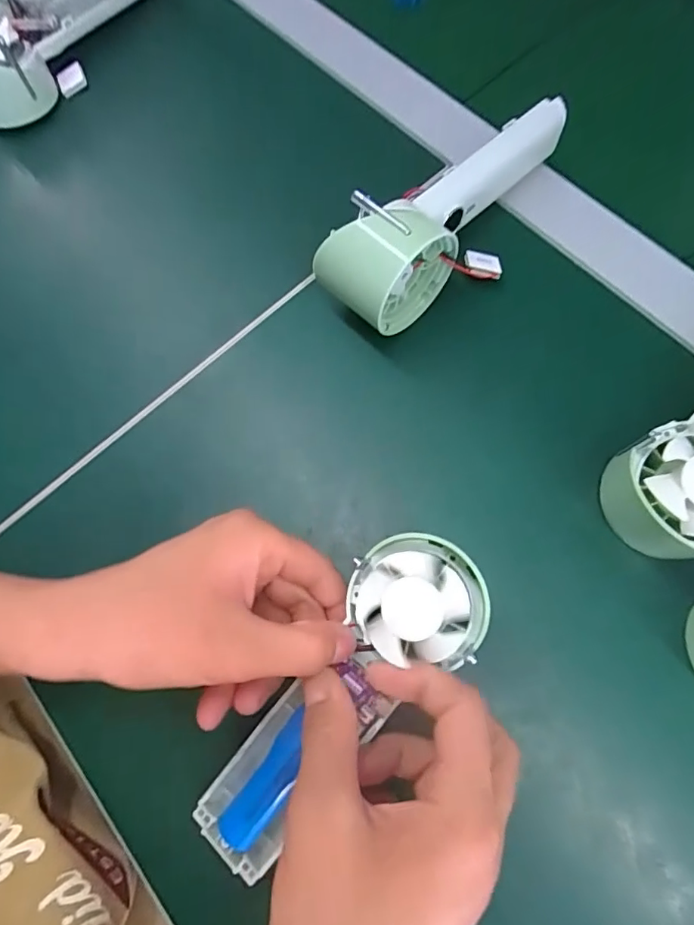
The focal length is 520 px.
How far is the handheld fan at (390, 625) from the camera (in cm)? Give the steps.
Endpoints: (470, 558), (199, 831)
Real size ≈ 17.3 cm
Size in the image = √((470 - 199)² + (831 - 558)²) = 385 px
Depth = focal length × real size / size in the image = 520 × 17.3 / 385 = 23.4 cm
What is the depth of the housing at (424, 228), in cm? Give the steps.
Endpoints: (561, 97), (374, 329)
Real size ≈ 16.7 cm
Size in the image = √((561 - 374)² + (329 - 97)²) = 298 px
Depth = focal length × real size / size in the image = 520 × 16.7 / 298 = 29.1 cm
